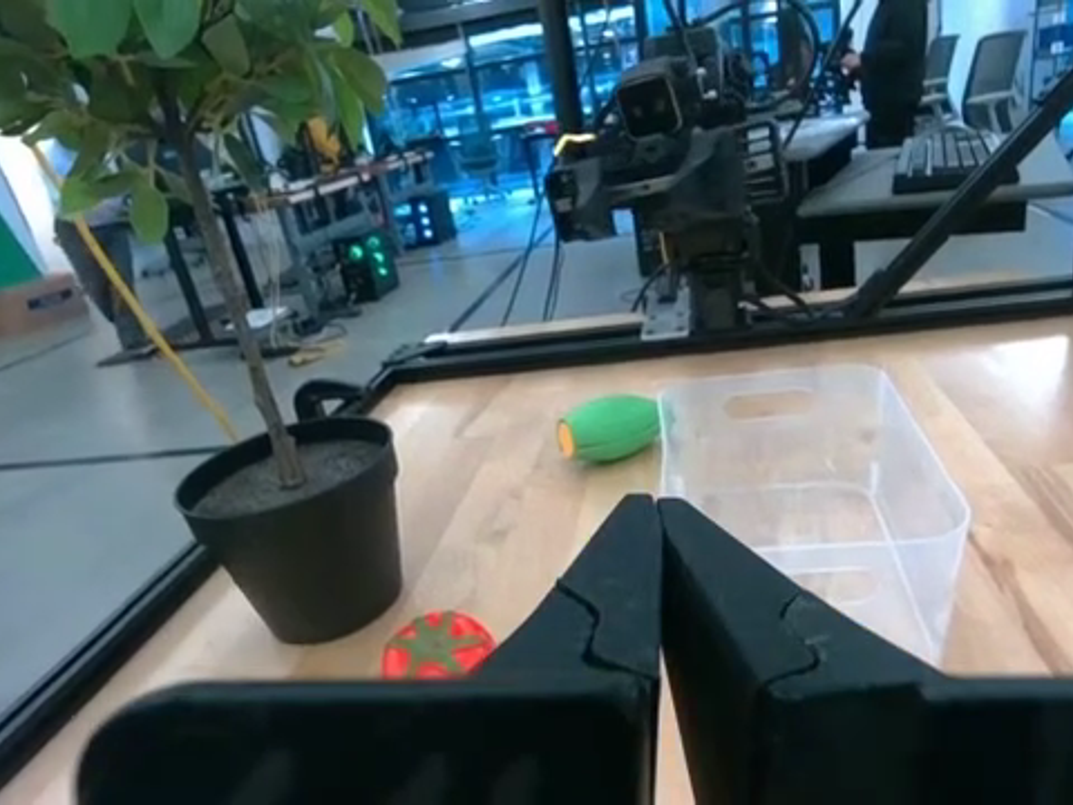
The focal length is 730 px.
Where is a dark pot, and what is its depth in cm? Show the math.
Pixel: (309, 555)
Endpoints: (220, 562), (393, 504)
Size in pixels = sqrt((393 - 220)^2 + (562 - 504)^2) = 182 px
True size: about 9.4 cm
Depth = focal length * true size / size in pixels = 730 * 9.4 / 182 = 37.7 cm
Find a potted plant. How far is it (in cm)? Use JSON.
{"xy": [115, 77], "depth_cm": 32.1}
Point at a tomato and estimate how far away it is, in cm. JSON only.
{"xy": [443, 645], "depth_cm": 33.0}
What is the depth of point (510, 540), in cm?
48.5
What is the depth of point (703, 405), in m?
0.474
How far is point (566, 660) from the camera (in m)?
0.061
